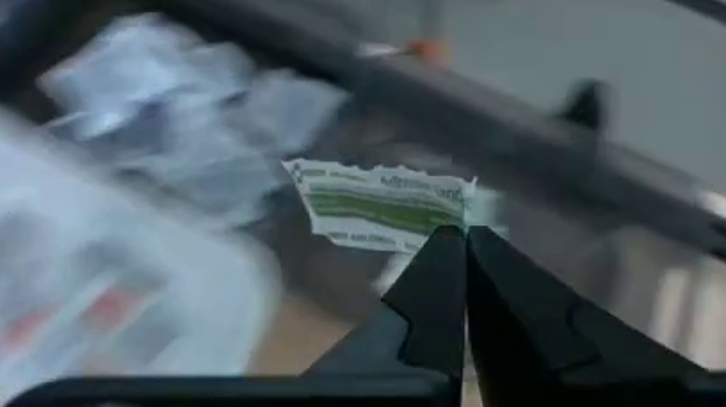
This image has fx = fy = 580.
What is the true 3D distance from the surface at (136, 224) to the surface at (613, 45)? Answer: about 1162 mm
Along the viewing direction, how far away is the surface at (184, 175)? Answer: about 337 mm
what is distance of the surface at (387, 111) to the camera Answer: about 356 mm
